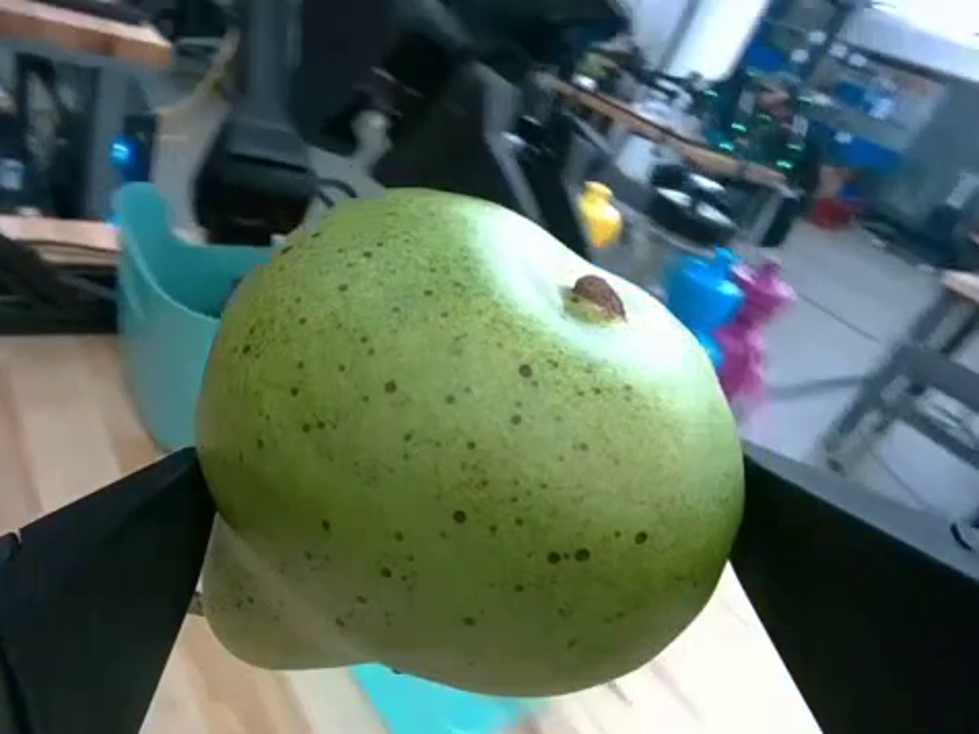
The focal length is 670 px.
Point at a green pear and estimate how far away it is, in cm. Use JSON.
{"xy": [470, 454], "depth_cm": 7.8}
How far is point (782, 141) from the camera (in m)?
3.667
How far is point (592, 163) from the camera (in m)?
0.325
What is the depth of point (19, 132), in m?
2.215
